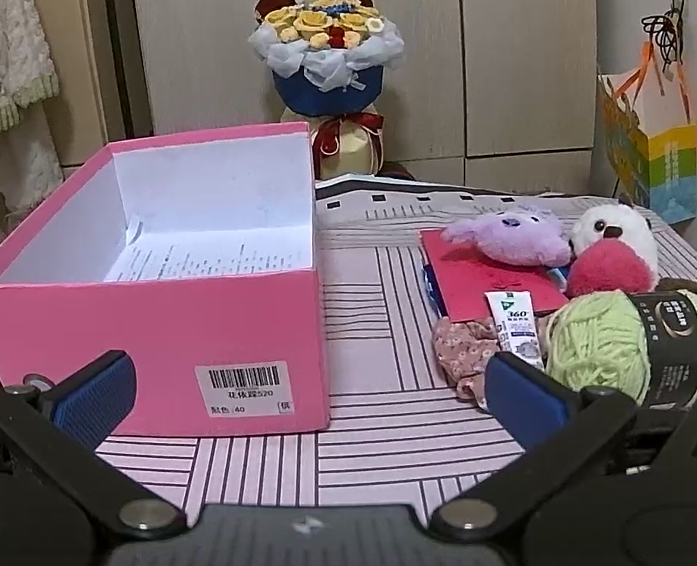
Operator: What's the depth of the point at (352, 29) in this frame?
A. 33.4 in
B. 10.1 in
C. 18.4 in
Robot: A.
Operator: What's the depth of the point at (334, 30) in this frame?
A. 33.1 in
B. 47.2 in
Robot: A.
Operator: What's the depth of the point at (521, 257) in this frame?
A. 16.0 in
B. 23.2 in
C. 33.7 in
D. 11.0 in
Robot: A.
Operator: What's the depth of the point at (441, 31) in this frame?
A. 42.7 in
B. 73.3 in
Robot: A.
